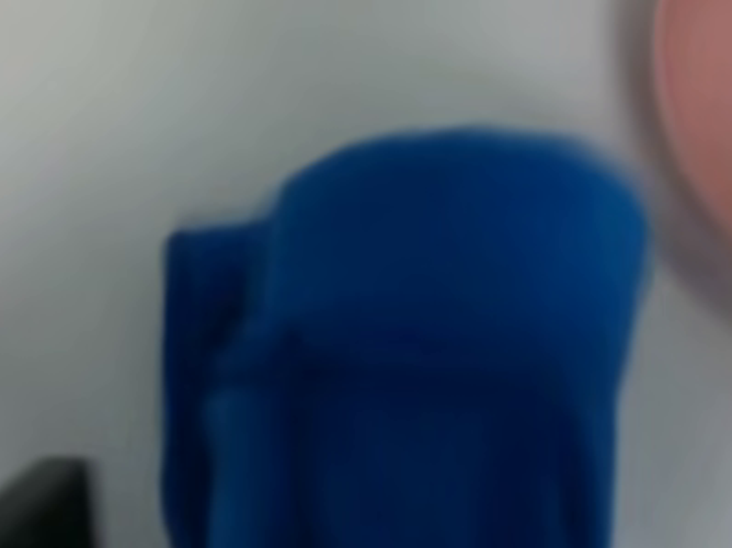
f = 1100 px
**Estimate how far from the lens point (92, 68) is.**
~20.3 centimeters

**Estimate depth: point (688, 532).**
~18.4 centimeters

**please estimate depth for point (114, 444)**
~18.7 centimeters

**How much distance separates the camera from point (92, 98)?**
~20.2 centimeters

